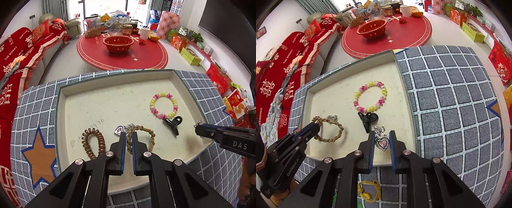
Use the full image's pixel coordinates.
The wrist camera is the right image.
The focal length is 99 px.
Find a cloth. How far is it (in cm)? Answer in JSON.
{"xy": [448, 96], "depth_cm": 15.1}
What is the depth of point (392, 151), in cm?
7.9
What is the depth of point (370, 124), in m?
0.179
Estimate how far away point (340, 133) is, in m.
0.181
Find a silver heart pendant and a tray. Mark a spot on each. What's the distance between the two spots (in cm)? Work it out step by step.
Silver heart pendant: at (382, 143), depth ~ 11.8 cm
Tray: at (400, 112), depth ~ 17.1 cm
Offset across the image ~ 4.9 cm
Depth offset = 17.1 - 11.8 = 5.3 cm
Total distance = sqrt(offset across the image**2 + depth offset**2) = sqrt(4.9**2 + 5.3**2) = 7.2 cm
